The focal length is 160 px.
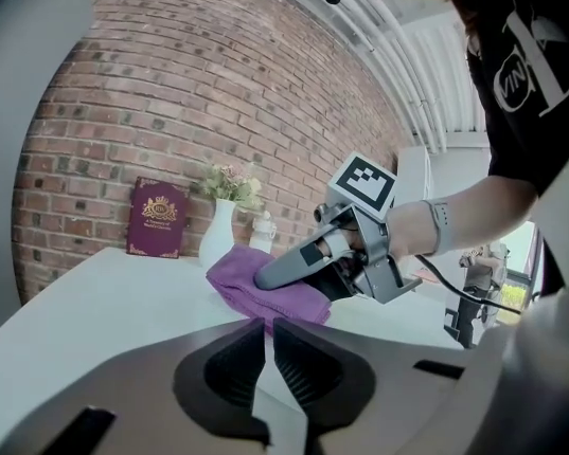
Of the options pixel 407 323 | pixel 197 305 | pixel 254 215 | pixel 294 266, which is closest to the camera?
pixel 294 266

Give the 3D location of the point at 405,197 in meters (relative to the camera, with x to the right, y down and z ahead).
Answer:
(1.080, -0.282, 1.274)

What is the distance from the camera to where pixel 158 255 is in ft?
1.247

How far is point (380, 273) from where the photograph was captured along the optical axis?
0.156m

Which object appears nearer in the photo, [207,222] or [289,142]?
[207,222]

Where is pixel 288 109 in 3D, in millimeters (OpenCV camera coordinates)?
(30, -539, 651)

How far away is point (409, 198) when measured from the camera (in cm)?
124.1

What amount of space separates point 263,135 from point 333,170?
0.448 meters

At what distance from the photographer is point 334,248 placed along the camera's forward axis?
0.162 m

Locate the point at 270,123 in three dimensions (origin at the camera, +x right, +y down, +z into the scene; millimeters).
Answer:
(-49, -436, 608)

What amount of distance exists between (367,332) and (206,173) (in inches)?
24.52

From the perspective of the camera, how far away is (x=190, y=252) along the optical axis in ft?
1.589

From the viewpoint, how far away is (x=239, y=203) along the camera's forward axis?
478 mm

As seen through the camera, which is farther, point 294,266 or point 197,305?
point 197,305

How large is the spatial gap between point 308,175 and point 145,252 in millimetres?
731

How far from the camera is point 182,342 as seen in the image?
0.055 m

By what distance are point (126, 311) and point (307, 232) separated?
0.752 m

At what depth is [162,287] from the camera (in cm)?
24.4

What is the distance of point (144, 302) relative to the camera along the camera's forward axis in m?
0.181

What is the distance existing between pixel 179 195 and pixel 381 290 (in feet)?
1.673

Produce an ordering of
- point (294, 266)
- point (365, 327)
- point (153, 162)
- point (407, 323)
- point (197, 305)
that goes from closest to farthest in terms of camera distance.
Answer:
point (294, 266) → point (197, 305) → point (365, 327) → point (407, 323) → point (153, 162)

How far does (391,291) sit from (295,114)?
2.607 feet

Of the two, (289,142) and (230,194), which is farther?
(289,142)
